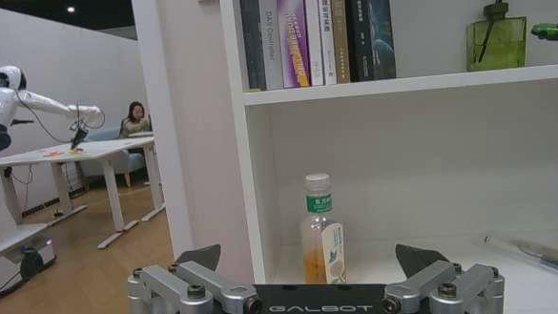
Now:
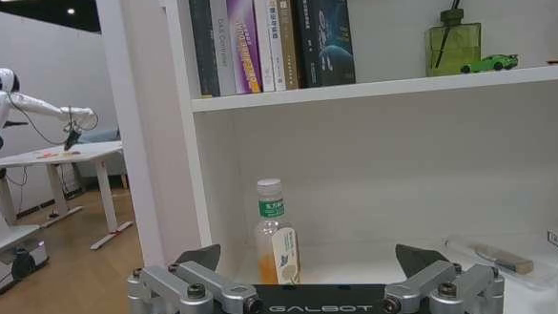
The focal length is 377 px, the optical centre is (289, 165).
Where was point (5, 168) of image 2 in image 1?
[11, 166]
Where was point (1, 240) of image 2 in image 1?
[9, 239]
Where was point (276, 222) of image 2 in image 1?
[323, 218]
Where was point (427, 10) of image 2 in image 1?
[470, 4]
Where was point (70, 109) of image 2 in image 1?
[77, 107]
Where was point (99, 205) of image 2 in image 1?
[104, 204]
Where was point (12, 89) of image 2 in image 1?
[20, 86]
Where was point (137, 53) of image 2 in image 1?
[172, 48]
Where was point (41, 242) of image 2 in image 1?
[49, 241]
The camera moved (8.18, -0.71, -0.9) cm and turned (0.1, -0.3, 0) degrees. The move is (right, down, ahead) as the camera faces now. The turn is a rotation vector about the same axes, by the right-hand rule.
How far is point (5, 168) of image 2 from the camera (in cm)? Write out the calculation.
Same point in image 1: (11, 166)
Lens distortion: small
With the camera's turn undone = (11, 166) rotated by (-0.1, 0.3, 0) degrees = (14, 167)
Parallax in x = 14 - 5 = 9 px, too small to triangulate
Depth: about 320.9 cm
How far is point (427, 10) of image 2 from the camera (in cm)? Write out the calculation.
Same point in image 1: (470, 4)
Lens distortion: small
With the camera's turn undone = (470, 4) rotated by (-0.1, 0.3, 0) degrees = (472, 4)
Parallax in x = 472 - 427 = 45 px
Pixels from centre = 472 - 289 = 183 px
Depth = (focal length * move right - pixels from centre * move ahead) / parallax = (377 * 8.18 - 183 * (-0.9)) / 45 = (3083.86 - (-164.7)) / 45 = 3248.56 / 45 = 72.2 cm
